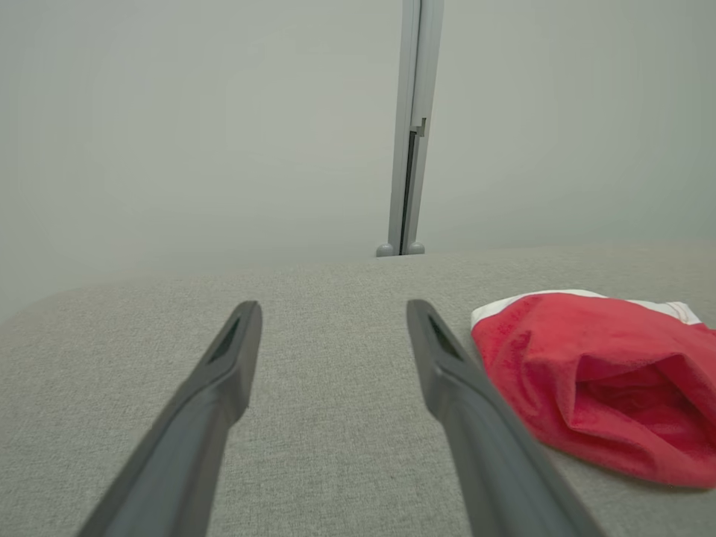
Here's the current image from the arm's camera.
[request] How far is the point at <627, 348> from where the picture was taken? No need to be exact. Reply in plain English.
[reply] About 203 millimeters.
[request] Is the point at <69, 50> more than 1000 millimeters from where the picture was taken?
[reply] No.
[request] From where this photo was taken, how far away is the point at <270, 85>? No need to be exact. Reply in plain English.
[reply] About 660 millimeters from the camera.
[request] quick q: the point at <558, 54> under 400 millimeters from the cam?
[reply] No.
